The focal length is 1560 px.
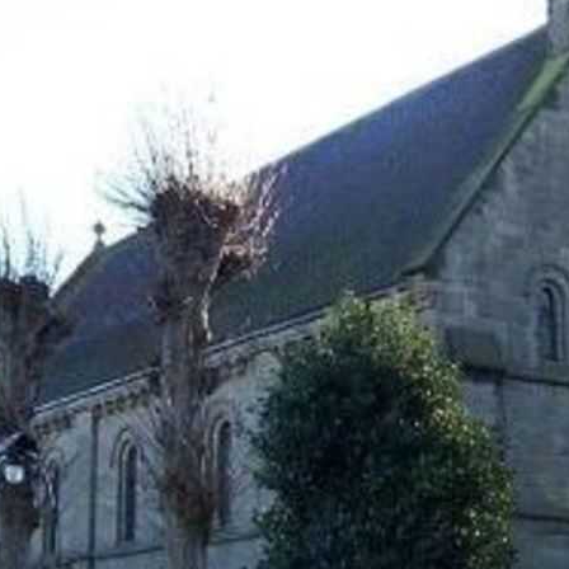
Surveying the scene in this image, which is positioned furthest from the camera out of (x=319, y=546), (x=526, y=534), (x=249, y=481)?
(x=249, y=481)

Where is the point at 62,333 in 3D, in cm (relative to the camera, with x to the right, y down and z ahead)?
(-380, 84, 2719)

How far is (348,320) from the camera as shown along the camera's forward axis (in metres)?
21.6

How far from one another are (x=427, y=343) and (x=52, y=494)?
2062cm

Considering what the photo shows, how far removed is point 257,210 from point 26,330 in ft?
18.1

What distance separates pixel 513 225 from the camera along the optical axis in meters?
28.2

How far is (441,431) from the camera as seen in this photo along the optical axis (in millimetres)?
21021

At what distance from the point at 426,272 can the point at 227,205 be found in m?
6.03

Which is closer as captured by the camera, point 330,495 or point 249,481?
point 330,495

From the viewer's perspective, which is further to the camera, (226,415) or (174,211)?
(226,415)

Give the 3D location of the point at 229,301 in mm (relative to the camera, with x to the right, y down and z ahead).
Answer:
(-1223, 379, 34892)

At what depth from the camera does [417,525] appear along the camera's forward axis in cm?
2046

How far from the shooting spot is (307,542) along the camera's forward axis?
20923 millimetres

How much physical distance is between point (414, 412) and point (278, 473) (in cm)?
205

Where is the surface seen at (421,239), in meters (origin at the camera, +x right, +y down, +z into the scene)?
(2.46, -0.81, 28.15)

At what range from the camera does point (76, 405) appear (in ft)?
128

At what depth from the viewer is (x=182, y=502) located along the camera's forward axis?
2035 cm

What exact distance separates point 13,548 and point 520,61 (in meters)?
14.5

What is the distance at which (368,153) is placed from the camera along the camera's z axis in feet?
120

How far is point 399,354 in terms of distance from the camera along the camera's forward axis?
70.0 feet

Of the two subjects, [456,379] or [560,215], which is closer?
[456,379]

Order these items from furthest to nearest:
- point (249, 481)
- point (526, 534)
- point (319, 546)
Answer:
1. point (249, 481)
2. point (526, 534)
3. point (319, 546)

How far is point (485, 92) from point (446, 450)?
13.3 metres
